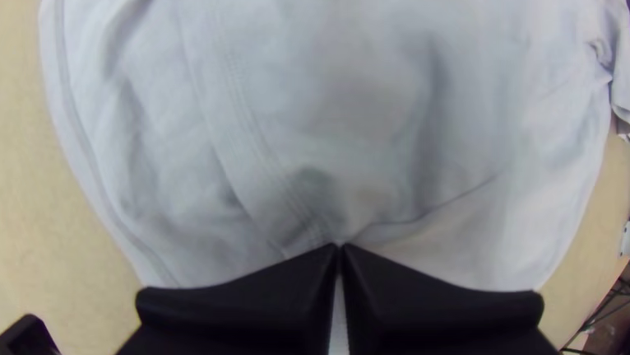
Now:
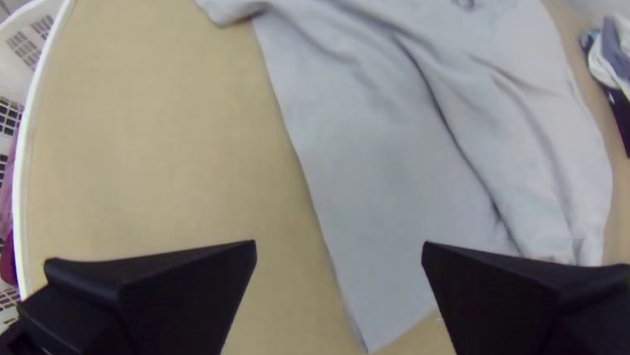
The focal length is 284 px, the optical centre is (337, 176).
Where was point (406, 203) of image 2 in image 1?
[203, 117]
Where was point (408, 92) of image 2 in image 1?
out of view
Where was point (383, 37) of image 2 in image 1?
out of view
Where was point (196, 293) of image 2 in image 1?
on the gripper
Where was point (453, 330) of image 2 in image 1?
on the gripper
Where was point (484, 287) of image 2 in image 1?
on the gripper
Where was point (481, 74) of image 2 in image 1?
out of view
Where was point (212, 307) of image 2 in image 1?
on the gripper
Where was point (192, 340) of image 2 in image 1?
on the gripper
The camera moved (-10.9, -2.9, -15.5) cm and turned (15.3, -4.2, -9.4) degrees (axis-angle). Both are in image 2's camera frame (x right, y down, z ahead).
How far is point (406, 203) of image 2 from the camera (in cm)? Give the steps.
Same point in image 1: (203, 117)
Lens distortion: too large to triangulate
Estimated depth ≈ 26.4 cm
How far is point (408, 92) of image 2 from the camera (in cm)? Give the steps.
Same point in image 1: out of view, so can't triangulate
Estimated depth ≈ 27.9 cm
